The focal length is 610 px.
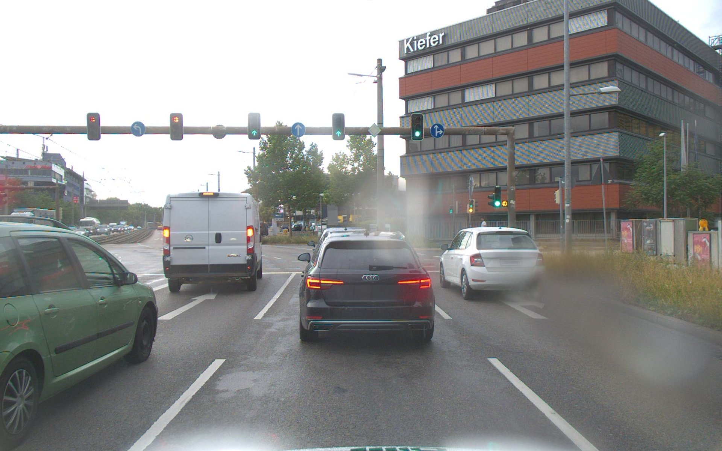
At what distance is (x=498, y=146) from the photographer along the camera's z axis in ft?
184

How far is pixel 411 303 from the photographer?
23.9 ft

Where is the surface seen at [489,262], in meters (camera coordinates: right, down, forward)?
(2.42, 0.78, 12.05)

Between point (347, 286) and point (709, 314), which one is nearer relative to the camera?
point (347, 286)

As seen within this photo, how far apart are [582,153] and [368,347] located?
47541mm

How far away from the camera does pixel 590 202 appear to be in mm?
50168

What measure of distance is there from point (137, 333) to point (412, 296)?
3.16m

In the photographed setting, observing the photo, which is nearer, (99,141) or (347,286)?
(347,286)

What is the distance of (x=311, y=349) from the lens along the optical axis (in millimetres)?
7172

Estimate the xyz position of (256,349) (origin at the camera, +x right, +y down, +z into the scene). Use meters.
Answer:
(-1.36, 1.50, 7.46)

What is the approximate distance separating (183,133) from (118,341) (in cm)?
1968

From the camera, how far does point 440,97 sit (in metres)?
61.7

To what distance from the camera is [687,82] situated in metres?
61.7

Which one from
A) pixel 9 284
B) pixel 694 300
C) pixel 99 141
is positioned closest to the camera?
pixel 9 284

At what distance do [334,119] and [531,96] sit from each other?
1333 inches

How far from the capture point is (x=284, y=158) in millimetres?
55705

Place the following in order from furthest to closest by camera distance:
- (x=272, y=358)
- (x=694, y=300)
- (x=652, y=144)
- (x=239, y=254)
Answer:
(x=652, y=144) → (x=239, y=254) → (x=694, y=300) → (x=272, y=358)

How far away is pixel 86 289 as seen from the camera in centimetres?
527

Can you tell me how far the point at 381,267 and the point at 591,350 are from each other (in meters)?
2.77

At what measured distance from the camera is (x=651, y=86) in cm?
5467

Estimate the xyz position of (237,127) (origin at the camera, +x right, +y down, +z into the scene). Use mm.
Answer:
(-5315, -3712, 25012)

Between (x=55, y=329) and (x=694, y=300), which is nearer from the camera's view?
(x=55, y=329)

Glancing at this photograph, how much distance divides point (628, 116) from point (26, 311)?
2254 inches
